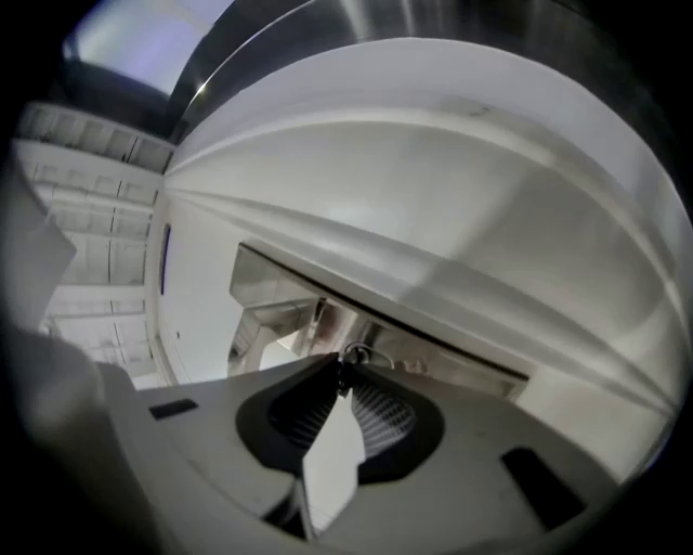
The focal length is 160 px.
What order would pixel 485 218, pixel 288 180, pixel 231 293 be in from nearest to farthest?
pixel 485 218 → pixel 288 180 → pixel 231 293

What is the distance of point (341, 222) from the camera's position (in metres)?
0.097

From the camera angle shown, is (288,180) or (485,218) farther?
(288,180)

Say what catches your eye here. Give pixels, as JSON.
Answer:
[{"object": "key", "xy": [343, 388]}]

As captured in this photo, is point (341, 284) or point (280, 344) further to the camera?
point (280, 344)

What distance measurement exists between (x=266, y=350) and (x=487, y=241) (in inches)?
8.90

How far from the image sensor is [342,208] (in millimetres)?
95

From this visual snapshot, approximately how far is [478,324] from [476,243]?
0.140 feet

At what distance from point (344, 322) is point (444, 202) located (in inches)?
3.97

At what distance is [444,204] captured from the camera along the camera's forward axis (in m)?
0.068

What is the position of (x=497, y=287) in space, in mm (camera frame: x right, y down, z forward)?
(75, 7, 63)

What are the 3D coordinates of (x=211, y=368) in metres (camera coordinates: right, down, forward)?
(-0.274, 0.192, 0.247)

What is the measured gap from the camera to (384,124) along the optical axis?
7.0 cm

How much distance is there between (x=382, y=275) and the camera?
92 mm

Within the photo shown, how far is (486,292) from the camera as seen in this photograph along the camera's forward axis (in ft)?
0.218

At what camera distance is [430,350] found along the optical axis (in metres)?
0.095

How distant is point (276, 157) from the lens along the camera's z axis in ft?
0.362
